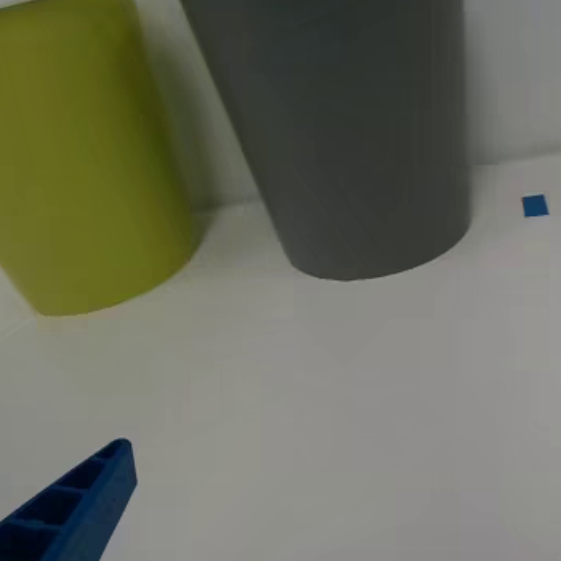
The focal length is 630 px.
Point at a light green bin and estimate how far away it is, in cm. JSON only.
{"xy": [72, 156], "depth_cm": 44.6}
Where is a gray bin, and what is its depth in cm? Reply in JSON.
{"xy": [355, 108], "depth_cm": 39.5}
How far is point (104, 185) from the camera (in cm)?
46.8
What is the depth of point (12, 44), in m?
0.393
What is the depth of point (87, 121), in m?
0.442
